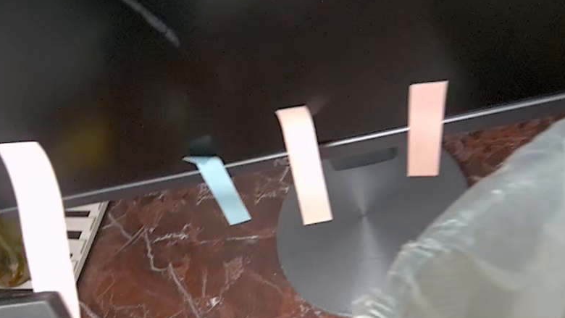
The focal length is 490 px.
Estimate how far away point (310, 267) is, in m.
0.498
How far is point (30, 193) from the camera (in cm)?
19.3
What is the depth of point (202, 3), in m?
0.242
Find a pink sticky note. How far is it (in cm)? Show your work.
Pixel: (294, 119)
Opposite edges: (291, 107), (320, 222)
Span in pixels = √((320 − 291)² + (222 − 107)²) = 119 px
Actual span ≈ 7.2 cm
Distance from the camera = focal length × actual span / span in pixels = 490 × 7.2 / 119 = 29.6 cm
